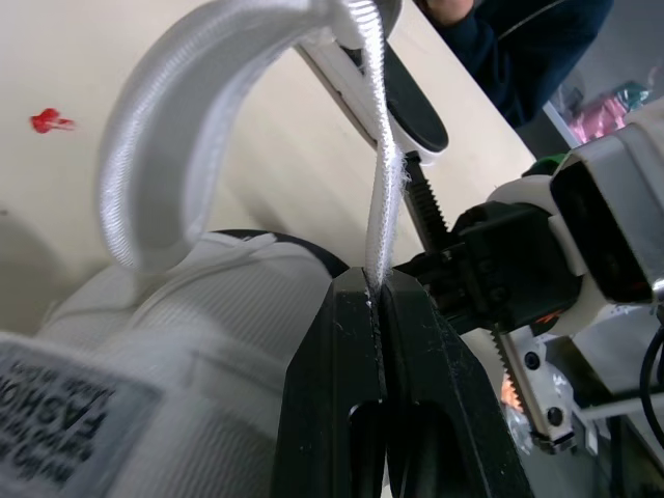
From the camera, how far is the point at 547,288?
A: 9.7 cm
B: 13.7 cm
C: 27.4 cm
D: 19.4 cm
Answer:
B: 13.7 cm
For this image, is the camera closer to the point at 544,322 or not, when compared with the point at 245,436?
A: Yes
B: No
Answer:
B: No
Say how much deeper the point at 68,281 sits than the point at 90,414.
A: 13.7 cm
B: 3.9 cm
C: 7.3 cm
D: 2.1 cm
Answer:
C: 7.3 cm
What's the distance from my viewpoint to the point at 416,306?
A: 1.5 cm
B: 7.3 cm
C: 3.3 cm
Answer:
B: 7.3 cm
depth of the point at 224,60
A: 7.3 cm
B: 4.0 cm
C: 13.2 cm
Answer:
A: 7.3 cm
Straight-line distance, the point at 245,436 to the point at 547,288?
A: 7.8 cm
B: 16.0 cm
C: 11.2 cm
Answer:
C: 11.2 cm
